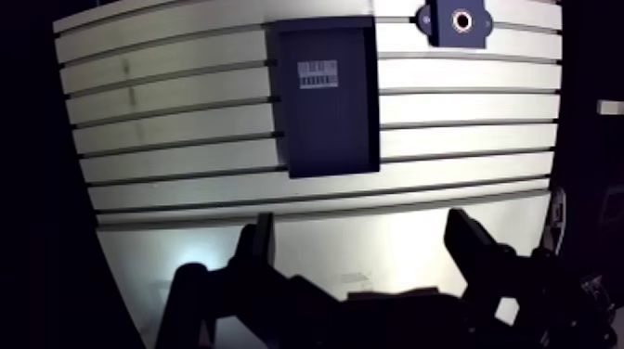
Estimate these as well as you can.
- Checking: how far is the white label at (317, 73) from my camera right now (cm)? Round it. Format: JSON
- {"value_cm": 45}
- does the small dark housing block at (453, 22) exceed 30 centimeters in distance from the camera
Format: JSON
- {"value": true}
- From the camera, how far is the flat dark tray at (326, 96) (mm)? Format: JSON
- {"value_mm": 465}
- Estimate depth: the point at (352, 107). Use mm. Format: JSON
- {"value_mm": 471}
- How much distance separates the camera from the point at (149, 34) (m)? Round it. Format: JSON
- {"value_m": 0.43}
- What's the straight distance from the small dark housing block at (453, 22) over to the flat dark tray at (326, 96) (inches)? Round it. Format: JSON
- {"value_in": 8}
